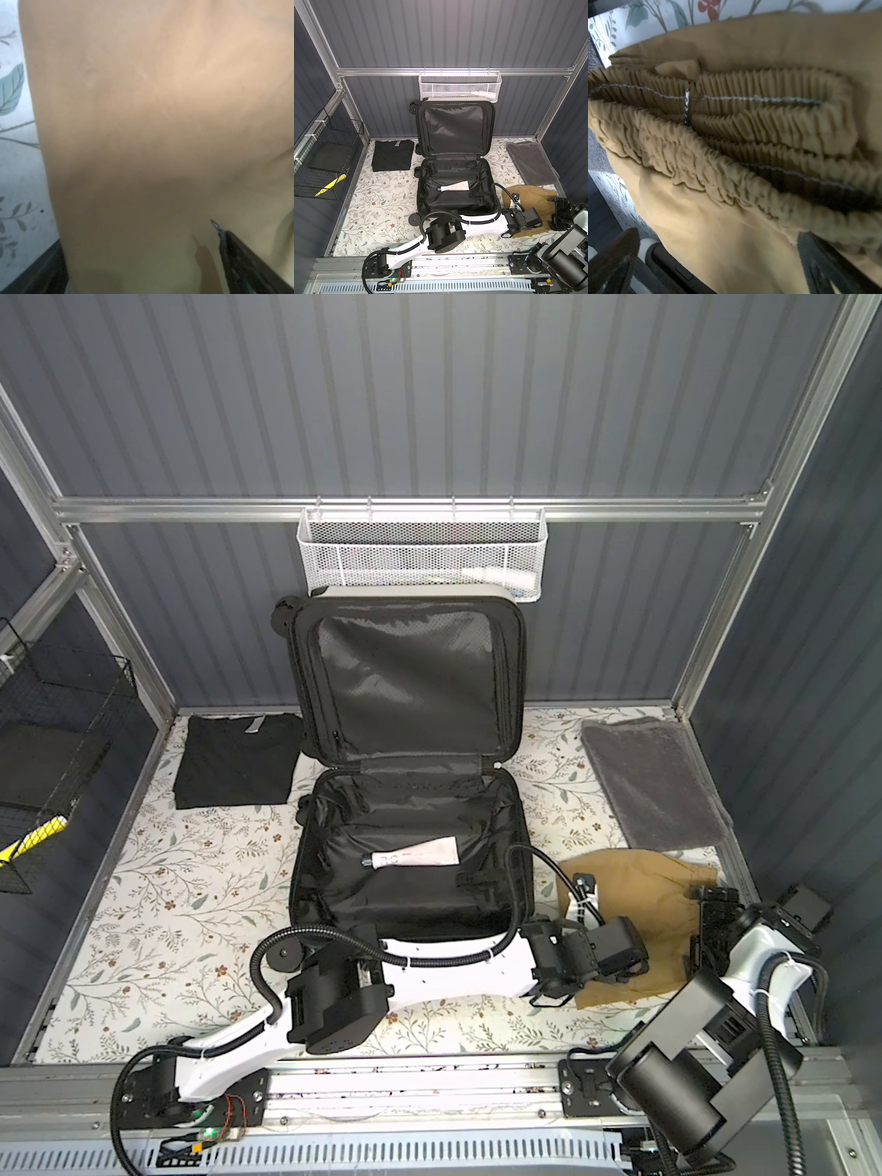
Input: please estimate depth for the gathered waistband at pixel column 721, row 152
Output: 0.089 metres.
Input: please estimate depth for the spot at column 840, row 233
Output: 0.070 metres.
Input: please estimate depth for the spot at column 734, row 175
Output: 0.081 metres.
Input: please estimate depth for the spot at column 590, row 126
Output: 0.100 metres.
